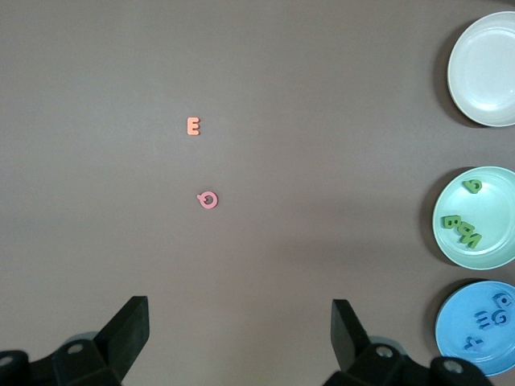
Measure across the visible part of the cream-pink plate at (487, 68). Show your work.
Real size: about 18.2 cm
Edges: (480, 18), (480, 124)
Apparent size = 124 - 18 = 106 px
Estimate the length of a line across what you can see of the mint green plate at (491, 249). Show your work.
Real size: about 19.3 cm
Edges: (473, 168), (473, 268)
Apparent size = 268 - 168 = 100 px
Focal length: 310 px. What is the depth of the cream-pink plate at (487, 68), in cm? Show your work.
Distance from the camera = focal length * real size / apparent size = 310 * 18.2 / 106 = 53.2 cm
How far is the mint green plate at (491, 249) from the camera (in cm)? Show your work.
Distance from the camera = focal length * real size / apparent size = 310 * 19.3 / 100 = 59.8 cm
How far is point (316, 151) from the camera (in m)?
0.59
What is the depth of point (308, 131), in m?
0.58
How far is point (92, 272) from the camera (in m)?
0.61
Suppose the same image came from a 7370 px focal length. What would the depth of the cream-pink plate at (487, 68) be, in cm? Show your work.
Distance from the camera = focal length * real size / apparent size = 7370 * 18.2 / 106 = 1265.4 cm
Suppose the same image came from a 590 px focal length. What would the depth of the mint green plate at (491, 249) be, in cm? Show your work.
Distance from the camera = focal length * real size / apparent size = 590 * 19.3 / 100 = 113.9 cm
